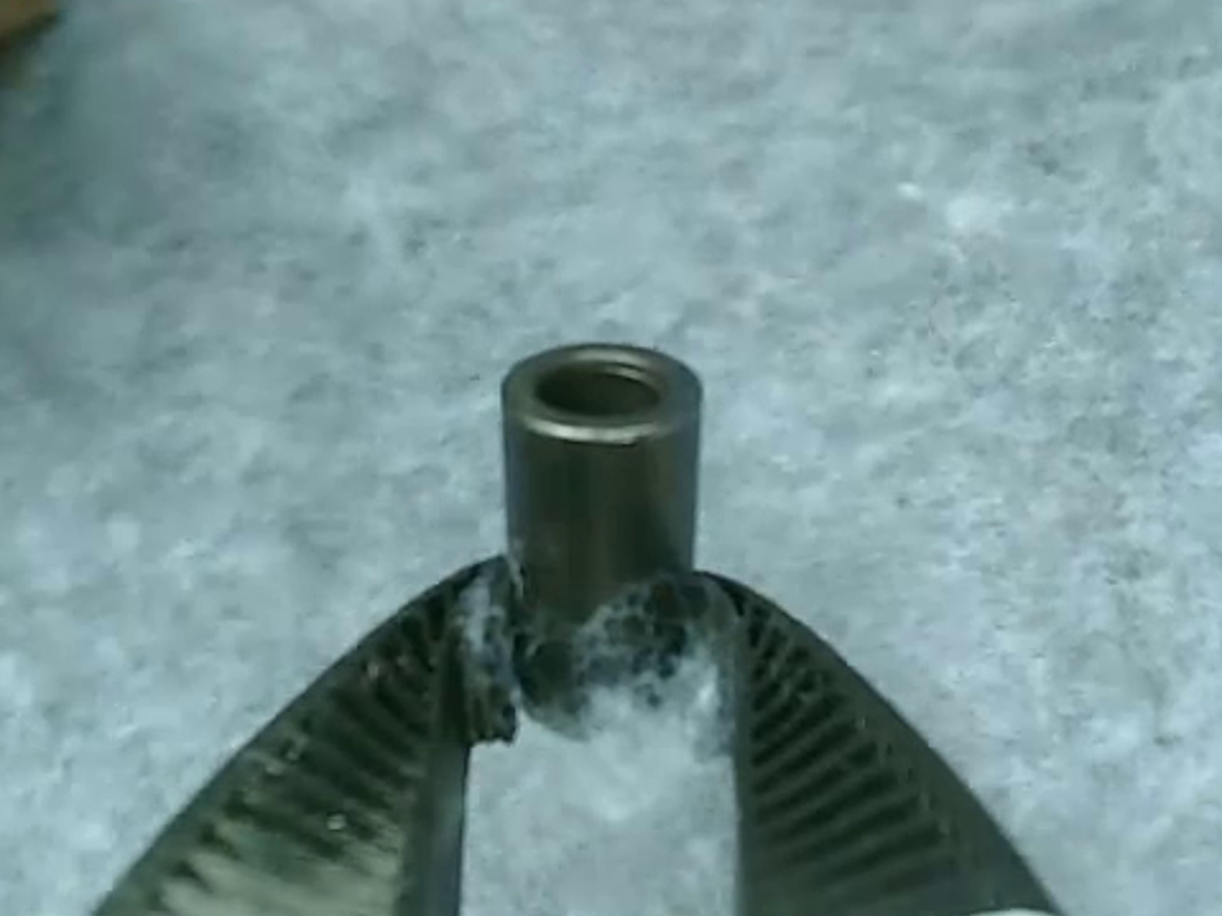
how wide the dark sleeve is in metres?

~0.02 m

